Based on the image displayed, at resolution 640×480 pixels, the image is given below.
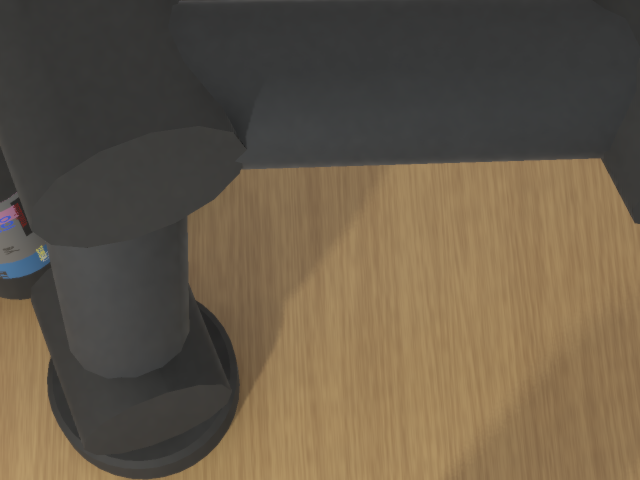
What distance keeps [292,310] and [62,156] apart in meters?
0.450

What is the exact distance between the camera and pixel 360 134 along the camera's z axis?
62.2 centimetres

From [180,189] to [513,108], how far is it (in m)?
0.137

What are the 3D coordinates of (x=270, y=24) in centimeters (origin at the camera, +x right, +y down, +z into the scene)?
(-1.9, -8.4, 61.5)

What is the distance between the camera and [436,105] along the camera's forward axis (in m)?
0.620

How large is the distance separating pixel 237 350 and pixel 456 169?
192 millimetres

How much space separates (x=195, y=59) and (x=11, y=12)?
0.239ft

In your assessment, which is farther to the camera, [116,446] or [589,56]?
[116,446]

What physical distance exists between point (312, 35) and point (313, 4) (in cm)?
1.9

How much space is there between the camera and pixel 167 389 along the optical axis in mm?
859

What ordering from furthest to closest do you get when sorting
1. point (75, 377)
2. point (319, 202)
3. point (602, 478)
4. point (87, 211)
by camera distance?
point (319, 202)
point (602, 478)
point (75, 377)
point (87, 211)

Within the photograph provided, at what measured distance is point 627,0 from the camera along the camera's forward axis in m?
0.636

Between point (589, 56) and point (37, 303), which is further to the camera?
point (37, 303)

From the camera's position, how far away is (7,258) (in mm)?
954

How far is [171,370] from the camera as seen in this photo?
2.840ft

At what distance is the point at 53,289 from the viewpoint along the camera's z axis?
89.1 cm

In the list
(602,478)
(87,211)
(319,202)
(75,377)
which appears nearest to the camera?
(87,211)

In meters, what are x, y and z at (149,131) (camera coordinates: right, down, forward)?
(-0.063, -0.040, 0.577)

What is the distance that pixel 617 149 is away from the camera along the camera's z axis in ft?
2.109

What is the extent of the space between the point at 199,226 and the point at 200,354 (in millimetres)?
173

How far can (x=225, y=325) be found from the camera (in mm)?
1014

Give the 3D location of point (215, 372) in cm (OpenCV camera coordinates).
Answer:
(-5.9, 7.5, 88.5)

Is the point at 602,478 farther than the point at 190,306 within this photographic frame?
Yes
